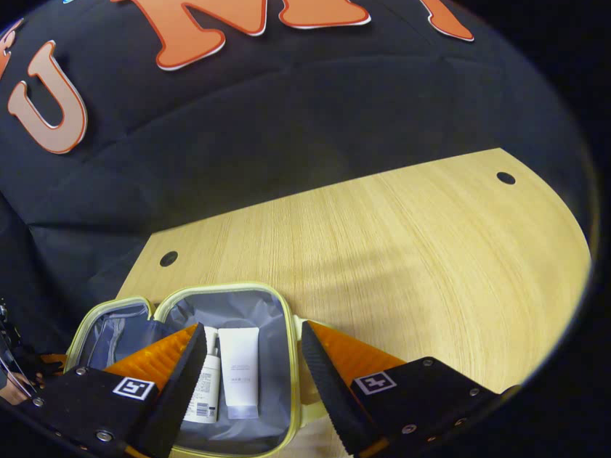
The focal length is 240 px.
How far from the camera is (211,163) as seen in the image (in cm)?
40.9

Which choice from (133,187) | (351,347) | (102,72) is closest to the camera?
(351,347)

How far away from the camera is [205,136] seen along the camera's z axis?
1.174 feet

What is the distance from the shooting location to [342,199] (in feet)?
1.573

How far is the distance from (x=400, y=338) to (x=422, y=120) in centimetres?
42.5

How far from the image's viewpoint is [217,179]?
0.446 m

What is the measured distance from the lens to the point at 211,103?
306 millimetres

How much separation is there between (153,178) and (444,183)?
2.036ft

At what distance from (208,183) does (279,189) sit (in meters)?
0.155

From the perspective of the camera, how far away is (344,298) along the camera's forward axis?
31.5 cm

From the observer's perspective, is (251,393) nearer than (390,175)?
Yes

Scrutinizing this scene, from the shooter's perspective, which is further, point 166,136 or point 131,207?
point 131,207

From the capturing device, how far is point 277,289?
353 millimetres

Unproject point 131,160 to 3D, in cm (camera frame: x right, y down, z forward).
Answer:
(-34.2, -16.1, 35.5)

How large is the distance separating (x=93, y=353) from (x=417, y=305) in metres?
0.554

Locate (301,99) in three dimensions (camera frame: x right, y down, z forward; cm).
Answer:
(0.7, -23.8, 32.8)

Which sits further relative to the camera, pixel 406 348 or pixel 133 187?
pixel 133 187

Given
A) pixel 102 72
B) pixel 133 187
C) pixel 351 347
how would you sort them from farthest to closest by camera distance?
pixel 133 187
pixel 102 72
pixel 351 347

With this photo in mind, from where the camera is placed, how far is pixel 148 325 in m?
0.252

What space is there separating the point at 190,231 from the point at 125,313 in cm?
28.5

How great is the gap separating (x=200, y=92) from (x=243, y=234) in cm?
32.5

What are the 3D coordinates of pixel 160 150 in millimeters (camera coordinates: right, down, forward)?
(-268, -174, 357)

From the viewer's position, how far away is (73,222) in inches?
17.05
